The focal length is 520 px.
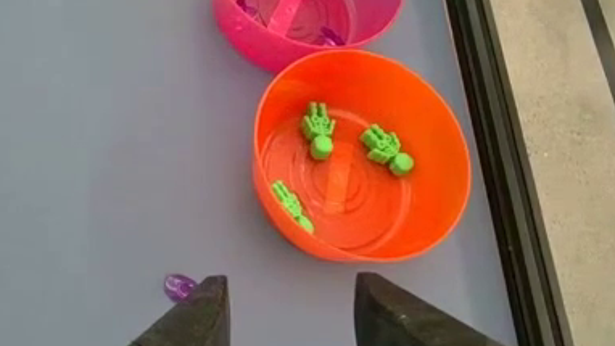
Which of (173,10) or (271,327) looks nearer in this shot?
(271,327)

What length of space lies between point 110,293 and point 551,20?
1767 mm

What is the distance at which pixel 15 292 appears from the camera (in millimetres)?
230

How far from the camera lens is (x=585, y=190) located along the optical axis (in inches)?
58.62

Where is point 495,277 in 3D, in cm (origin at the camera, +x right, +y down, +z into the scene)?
(11.0, 6.3, 32.4)

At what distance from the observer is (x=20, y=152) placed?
0.26 metres

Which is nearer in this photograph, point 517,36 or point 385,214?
point 385,214

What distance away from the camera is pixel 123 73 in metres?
0.29

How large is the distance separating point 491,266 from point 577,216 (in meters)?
1.26

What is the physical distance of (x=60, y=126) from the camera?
0.884 feet

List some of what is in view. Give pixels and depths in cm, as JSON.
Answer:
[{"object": "orange bowl", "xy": [433, 205], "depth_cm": 29.9}, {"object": "pink bowl", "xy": [258, 34], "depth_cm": 29.8}]

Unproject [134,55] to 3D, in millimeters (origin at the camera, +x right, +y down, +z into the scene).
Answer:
(-101, -69, 301)

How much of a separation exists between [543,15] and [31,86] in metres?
1.73

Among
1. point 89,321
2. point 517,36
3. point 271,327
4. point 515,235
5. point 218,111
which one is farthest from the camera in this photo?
point 517,36

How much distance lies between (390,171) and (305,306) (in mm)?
98

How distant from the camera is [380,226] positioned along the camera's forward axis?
307 millimetres

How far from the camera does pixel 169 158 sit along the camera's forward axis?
284 millimetres

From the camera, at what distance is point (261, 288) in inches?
10.71
